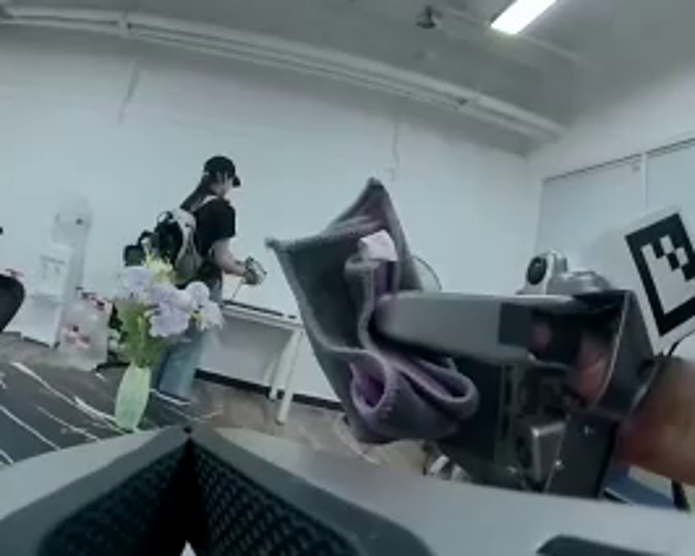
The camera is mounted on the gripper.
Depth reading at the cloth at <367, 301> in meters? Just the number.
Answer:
0.20
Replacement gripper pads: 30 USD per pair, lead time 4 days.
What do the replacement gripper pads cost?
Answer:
30 USD per pair
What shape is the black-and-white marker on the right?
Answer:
It's a flat square, tilted in view.
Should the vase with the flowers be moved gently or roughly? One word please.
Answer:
Gently
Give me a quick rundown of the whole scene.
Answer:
A gripper holds a folded grey and purple cloth in a room with white walls. A vase of pale flowers stands on a dark surface with white streaks. Behind it, someone in a black cap and a backpack is standing by a white table.
